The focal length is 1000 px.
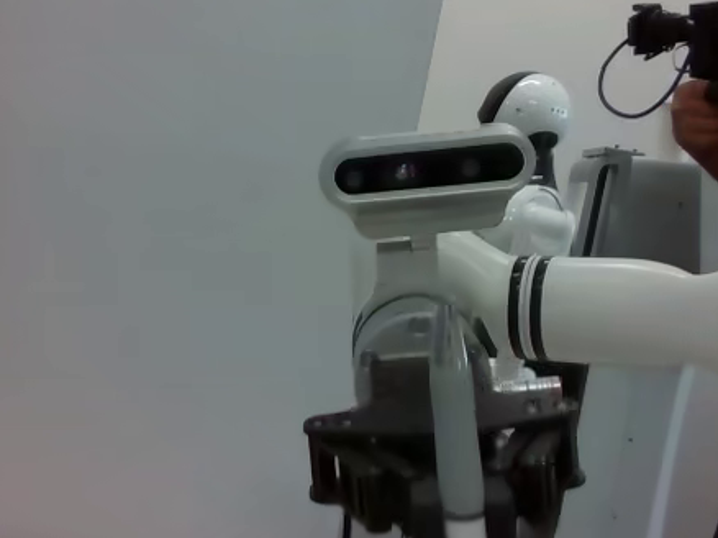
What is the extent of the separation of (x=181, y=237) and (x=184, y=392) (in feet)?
0.443

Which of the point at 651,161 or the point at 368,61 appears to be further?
the point at 651,161

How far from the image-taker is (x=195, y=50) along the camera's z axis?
2.714ft

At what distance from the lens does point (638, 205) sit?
6.656ft

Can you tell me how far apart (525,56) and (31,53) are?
2.009 metres

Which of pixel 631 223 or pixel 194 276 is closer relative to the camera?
pixel 194 276

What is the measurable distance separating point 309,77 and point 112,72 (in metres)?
0.168

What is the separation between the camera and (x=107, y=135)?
2.754 ft

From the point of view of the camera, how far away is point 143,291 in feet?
2.800

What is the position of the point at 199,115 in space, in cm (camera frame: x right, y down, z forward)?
(-13.5, -13.0, 83.5)

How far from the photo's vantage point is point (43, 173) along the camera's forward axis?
33.27 inches

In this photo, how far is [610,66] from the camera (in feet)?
8.741

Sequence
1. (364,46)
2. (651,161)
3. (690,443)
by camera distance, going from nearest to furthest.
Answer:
(364,46) < (651,161) < (690,443)

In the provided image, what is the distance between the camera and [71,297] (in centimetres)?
85.6

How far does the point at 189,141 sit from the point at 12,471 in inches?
12.93

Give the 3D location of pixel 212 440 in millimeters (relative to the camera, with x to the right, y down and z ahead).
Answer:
(-127, 148, 862)

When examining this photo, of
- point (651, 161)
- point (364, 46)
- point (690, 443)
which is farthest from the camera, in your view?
point (690, 443)

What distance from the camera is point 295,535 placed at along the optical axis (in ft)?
2.843

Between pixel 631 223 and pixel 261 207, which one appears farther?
pixel 631 223

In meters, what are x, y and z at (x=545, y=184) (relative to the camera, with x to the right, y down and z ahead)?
(0.388, -0.178, 2.123)

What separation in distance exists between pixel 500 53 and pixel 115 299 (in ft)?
6.567

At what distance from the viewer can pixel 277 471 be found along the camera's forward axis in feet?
2.831

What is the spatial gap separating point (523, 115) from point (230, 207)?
1.388 meters
